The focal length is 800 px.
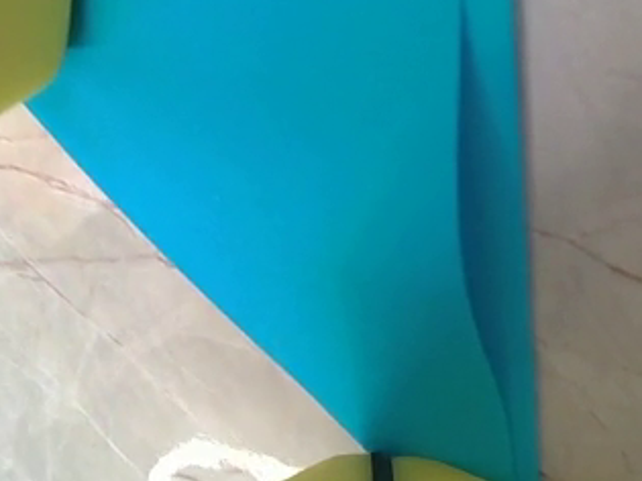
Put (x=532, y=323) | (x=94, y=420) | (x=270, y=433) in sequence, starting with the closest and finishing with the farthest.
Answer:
1. (x=532, y=323)
2. (x=270, y=433)
3. (x=94, y=420)

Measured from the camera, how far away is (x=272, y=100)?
8.1cm

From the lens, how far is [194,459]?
11.4 cm

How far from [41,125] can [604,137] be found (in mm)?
71

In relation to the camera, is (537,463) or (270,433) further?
(270,433)

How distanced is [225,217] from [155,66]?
0.72 inches

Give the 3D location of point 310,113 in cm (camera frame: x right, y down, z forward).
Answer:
(-0.1, -1.3, 7.9)

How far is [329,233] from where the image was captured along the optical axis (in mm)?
83

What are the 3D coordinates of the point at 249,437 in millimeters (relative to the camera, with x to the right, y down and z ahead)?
(-9, 25, 105)

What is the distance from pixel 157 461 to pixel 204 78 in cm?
6.1

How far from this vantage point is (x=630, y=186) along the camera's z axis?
0.066 m

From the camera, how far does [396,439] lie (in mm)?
90

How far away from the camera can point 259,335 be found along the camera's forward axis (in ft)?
0.317

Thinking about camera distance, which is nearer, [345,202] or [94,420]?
[345,202]

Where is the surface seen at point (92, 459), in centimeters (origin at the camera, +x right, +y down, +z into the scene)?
(-3.5, 3.4, 12.8)

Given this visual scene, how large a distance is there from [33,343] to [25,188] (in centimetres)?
2.6

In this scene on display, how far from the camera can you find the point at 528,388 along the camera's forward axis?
0.256 ft

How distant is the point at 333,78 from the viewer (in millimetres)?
76

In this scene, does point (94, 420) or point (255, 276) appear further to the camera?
point (94, 420)

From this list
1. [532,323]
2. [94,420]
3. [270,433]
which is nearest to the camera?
[532,323]

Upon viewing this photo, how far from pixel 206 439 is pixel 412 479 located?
1.45 inches

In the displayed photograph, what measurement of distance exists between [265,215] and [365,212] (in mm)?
13

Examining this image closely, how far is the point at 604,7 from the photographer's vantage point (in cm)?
6.2
